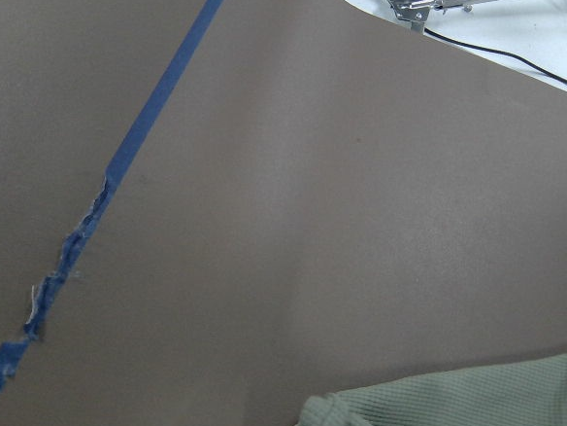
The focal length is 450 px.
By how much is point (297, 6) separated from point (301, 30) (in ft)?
0.078

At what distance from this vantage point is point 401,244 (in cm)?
25.4

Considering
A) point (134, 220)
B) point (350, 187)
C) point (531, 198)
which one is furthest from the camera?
point (531, 198)

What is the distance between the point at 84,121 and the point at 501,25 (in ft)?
1.627

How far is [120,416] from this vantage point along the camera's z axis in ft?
0.625

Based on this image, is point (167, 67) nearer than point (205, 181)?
No

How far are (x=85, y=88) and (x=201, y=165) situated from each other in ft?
0.266

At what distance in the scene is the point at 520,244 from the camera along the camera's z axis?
0.271 metres

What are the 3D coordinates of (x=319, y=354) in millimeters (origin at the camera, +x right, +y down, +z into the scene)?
(18, 69, 218)

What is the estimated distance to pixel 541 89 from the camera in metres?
0.337

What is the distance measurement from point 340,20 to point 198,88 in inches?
4.87

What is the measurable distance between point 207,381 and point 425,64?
10.16 inches

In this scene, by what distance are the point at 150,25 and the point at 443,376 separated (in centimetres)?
26.7

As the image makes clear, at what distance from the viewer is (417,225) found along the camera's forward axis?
0.262 metres

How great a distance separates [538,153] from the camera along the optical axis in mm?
308

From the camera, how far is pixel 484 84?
1.075ft

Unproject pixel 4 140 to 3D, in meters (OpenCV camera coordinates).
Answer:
(-0.145, -0.038, 0.235)

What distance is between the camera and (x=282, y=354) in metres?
0.215

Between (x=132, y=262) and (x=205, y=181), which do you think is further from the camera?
(x=205, y=181)

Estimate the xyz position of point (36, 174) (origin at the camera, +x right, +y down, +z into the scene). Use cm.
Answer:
(-12.5, -1.9, 23.0)

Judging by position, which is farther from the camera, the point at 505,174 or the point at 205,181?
the point at 505,174

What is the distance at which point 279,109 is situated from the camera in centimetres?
28.0

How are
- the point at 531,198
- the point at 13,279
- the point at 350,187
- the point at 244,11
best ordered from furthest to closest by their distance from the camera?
1. the point at 244,11
2. the point at 531,198
3. the point at 350,187
4. the point at 13,279
